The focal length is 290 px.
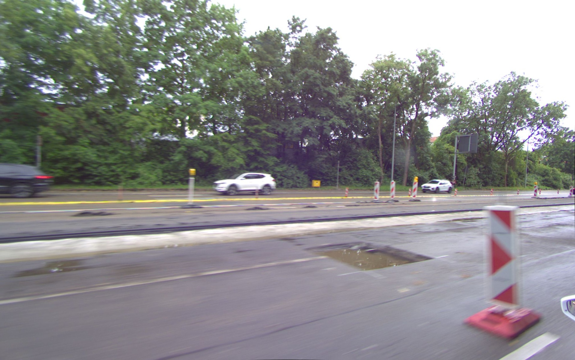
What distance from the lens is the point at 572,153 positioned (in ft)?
235

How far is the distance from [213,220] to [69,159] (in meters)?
16.1

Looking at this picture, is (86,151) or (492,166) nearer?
(86,151)

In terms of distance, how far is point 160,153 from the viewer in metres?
27.7

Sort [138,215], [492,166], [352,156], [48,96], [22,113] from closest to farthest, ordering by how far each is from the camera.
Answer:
1. [138,215]
2. [22,113]
3. [48,96]
4. [352,156]
5. [492,166]

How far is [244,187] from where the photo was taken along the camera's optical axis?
2132 centimetres

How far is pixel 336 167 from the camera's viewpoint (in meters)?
35.0

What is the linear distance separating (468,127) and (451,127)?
2869 millimetres

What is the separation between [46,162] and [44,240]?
16.7 m

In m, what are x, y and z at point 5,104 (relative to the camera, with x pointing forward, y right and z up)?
(19.89, -19.15, 5.00)

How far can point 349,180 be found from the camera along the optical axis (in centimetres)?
3308

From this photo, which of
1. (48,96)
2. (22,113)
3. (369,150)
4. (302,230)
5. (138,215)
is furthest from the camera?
(369,150)

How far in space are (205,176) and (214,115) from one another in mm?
5530

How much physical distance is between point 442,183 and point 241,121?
24068mm

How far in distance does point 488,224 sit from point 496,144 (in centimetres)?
5680

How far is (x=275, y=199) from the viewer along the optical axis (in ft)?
56.9

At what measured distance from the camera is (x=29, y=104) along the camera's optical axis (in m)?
19.1

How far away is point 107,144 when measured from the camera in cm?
2143

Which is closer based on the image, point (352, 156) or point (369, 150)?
point (352, 156)

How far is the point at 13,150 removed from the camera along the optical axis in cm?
1730

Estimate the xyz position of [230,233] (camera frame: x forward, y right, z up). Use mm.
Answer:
(7901, -1587, -1311)

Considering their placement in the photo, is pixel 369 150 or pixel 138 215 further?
pixel 369 150

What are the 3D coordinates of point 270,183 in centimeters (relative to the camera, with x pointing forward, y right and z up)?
(2267, -145, -11)
